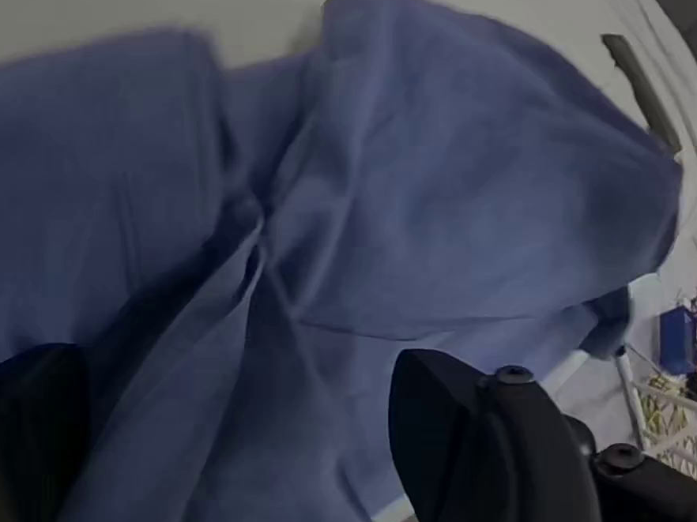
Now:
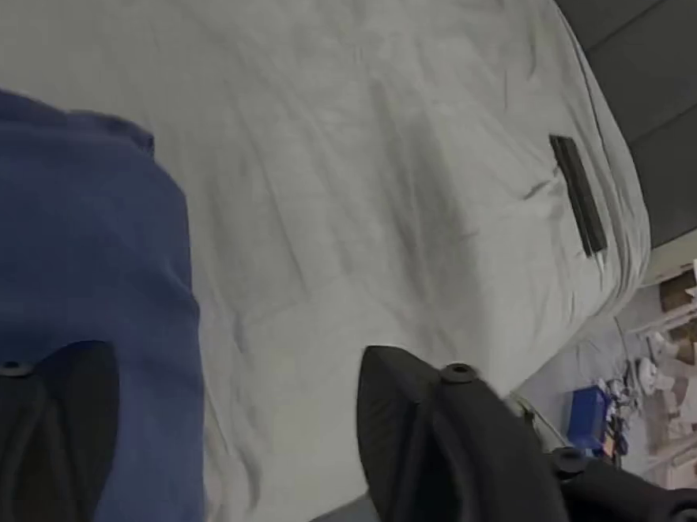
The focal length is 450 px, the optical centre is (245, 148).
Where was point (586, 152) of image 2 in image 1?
[640, 48]
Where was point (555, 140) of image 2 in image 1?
[607, 39]
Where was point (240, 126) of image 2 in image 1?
[238, 53]
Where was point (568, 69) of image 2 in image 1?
out of view
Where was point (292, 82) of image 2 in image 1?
out of view
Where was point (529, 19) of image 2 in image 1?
out of view
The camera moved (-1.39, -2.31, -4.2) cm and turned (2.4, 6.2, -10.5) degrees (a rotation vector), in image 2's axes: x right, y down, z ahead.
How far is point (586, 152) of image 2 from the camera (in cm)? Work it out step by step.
Match in image 1: (640, 48)
Lens distortion: too large to triangulate
Estimated depth ≈ 50.3 cm
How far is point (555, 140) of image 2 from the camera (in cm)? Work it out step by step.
Match in image 1: (607, 39)
Lens distortion: too large to triangulate
Estimated depth ≈ 46.8 cm
